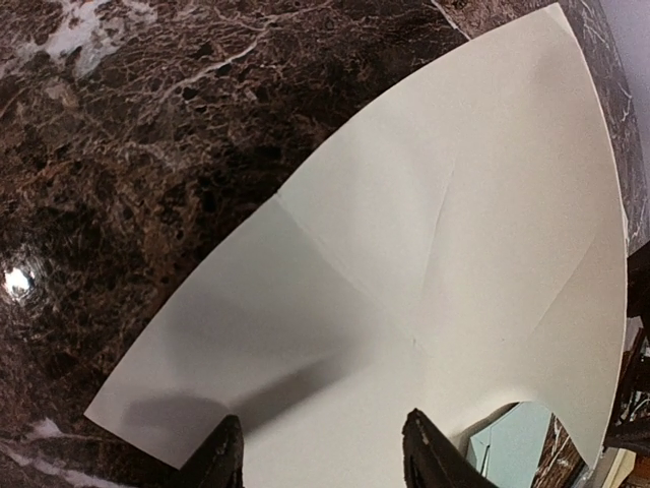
From where the picture was taken, the point at (196, 409) is about four inches away.
From where the picture was taken, the point at (468, 156) is about five inches away.
From where the picture was taken, the point at (541, 352) is about seven inches away.
